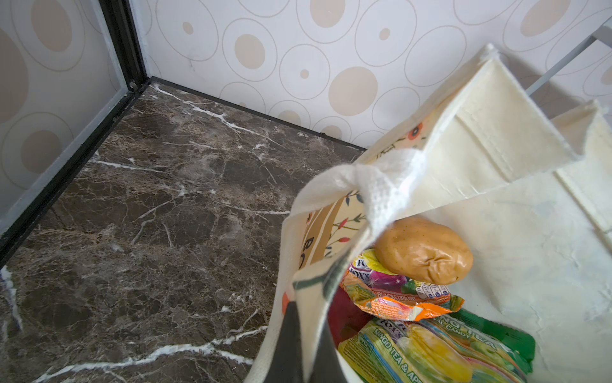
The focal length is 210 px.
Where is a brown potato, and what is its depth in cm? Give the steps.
Location: (419, 249)
Edges: (415, 279), (434, 222)
Size in pixels = √((434 − 415)² + (279 − 222)²) = 60 px
Actual size ≈ 5.8 cm
Depth = focal length × actual size / size in pixels = 210 × 5.8 / 60 = 20.3 cm
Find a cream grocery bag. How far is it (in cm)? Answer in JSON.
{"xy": [477, 164], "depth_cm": 13.6}
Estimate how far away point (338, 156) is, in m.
0.489
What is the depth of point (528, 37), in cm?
37.5
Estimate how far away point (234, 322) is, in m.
0.265
